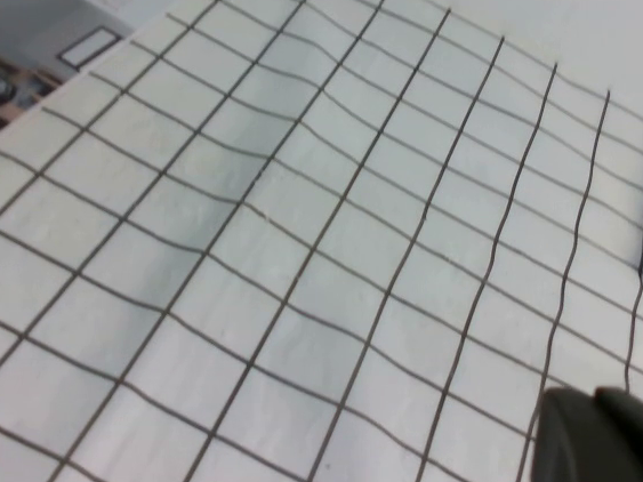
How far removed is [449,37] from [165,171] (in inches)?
10.66

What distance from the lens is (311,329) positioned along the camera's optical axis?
35.1 centimetres

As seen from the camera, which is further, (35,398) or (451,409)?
(451,409)

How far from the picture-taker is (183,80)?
16.80 inches

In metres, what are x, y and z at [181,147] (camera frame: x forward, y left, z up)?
(0.395, 0.080, 0.053)

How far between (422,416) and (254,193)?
0.494 ft

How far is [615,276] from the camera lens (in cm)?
44.6

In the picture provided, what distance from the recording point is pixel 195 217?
36.8 centimetres

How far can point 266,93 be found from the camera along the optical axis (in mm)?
441

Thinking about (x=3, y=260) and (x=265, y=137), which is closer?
(x=3, y=260)

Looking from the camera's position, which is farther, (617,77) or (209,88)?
(617,77)

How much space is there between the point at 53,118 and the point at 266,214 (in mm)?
126

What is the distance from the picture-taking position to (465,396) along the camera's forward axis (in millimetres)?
359

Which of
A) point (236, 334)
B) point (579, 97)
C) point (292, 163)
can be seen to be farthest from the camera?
point (579, 97)

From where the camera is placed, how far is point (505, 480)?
339 millimetres

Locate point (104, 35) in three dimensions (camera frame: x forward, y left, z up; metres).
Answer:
(0.424, 0.132, 0.124)

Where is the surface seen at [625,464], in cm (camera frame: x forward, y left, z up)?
(9.1, -3.9, -2.9)

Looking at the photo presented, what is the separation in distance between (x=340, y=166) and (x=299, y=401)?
15.7 cm

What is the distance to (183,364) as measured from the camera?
32.0cm

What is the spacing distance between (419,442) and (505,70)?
0.319m

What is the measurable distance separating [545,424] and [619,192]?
42.7cm

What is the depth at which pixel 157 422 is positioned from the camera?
0.989 ft

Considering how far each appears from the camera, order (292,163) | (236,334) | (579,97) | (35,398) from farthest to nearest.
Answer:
(579,97) > (292,163) > (236,334) > (35,398)
